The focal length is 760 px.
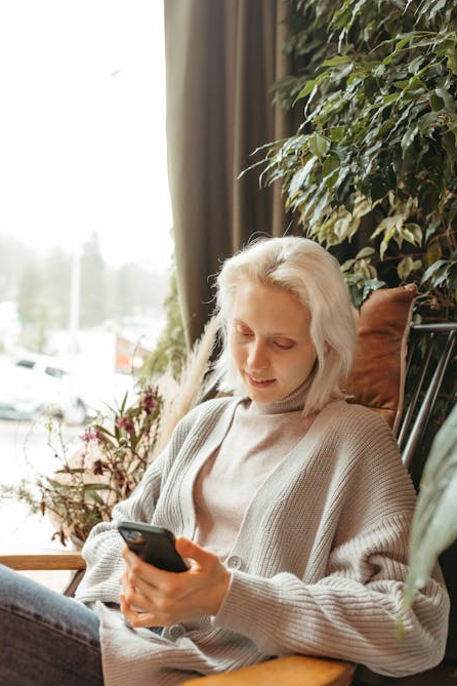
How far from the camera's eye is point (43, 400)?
2989 mm

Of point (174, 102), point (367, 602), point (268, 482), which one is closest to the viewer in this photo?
point (367, 602)

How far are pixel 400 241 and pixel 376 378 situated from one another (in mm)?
574

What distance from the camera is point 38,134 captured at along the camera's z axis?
2897 millimetres

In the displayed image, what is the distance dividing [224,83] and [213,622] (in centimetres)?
196

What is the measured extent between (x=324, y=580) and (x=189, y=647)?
0.79 feet

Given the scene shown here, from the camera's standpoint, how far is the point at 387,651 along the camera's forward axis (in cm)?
109

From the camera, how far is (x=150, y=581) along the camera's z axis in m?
1.10

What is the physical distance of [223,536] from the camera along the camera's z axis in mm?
1382

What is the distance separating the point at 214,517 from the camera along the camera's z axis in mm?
1417

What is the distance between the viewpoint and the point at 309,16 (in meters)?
2.47

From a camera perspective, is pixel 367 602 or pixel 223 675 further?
pixel 367 602

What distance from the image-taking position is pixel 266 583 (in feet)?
3.74

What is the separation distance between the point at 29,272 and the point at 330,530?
6.67ft

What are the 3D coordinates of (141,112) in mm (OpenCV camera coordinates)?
(-333, -887, 2931)

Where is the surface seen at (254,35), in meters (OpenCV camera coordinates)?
(0.09, -1.05, 2.61)

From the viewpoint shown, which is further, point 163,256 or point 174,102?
point 163,256

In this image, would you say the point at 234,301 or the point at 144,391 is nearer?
the point at 234,301

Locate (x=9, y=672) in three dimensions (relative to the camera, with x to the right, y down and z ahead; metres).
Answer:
(-0.33, 0.50, 1.16)

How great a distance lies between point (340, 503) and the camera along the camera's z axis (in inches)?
50.2

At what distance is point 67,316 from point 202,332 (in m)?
0.72

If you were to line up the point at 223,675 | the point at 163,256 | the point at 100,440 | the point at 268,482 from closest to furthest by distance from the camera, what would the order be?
the point at 223,675 → the point at 268,482 → the point at 100,440 → the point at 163,256

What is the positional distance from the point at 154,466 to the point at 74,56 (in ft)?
6.30
